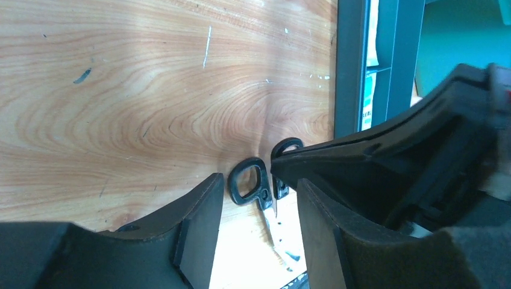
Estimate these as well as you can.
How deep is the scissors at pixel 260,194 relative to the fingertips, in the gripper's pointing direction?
1.8 cm ahead.
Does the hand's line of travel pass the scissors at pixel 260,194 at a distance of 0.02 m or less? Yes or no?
No
